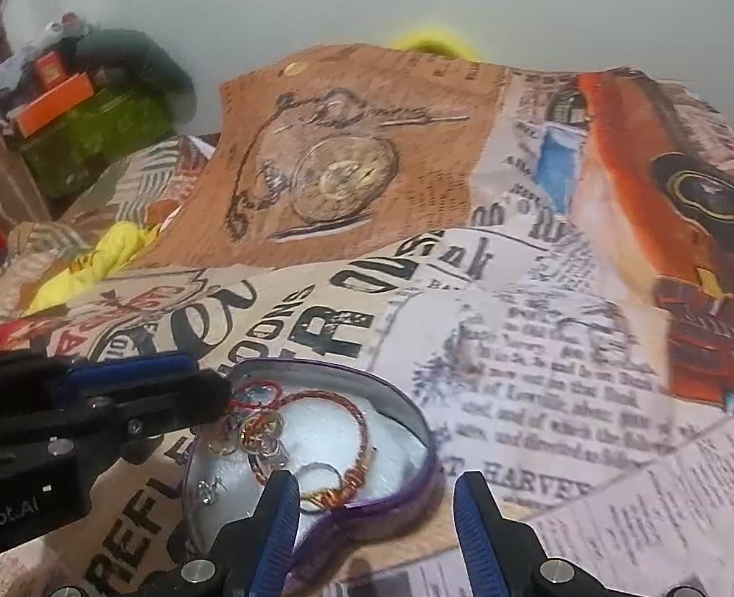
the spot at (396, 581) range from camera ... 14.7 cm
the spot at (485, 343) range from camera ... 22.2 cm
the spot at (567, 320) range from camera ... 22.9 cm
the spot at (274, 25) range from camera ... 127.5 cm
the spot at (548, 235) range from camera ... 33.9 cm
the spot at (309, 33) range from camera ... 126.9 cm
